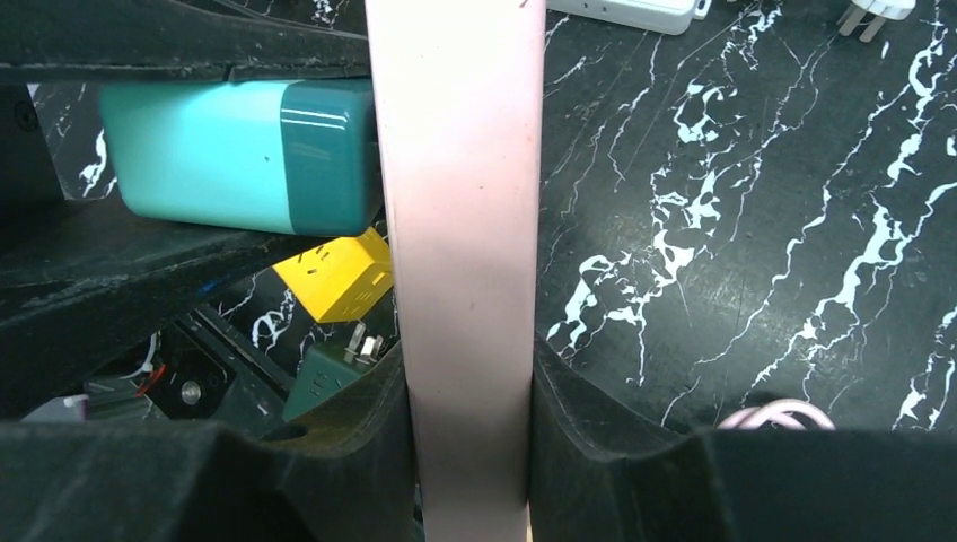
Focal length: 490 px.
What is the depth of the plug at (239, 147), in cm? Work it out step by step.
True span ≈ 2.5 cm
Endpoints: (239, 83), (241, 228)
Span in the image = √((241 - 239)² + (228 - 83)²) = 145 px
Depth = focal length × true span / span in the image = 490 × 2.5 / 145 = 8.4 cm
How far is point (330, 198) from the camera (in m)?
0.086
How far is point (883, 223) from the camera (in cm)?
29.1
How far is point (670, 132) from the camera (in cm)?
32.7
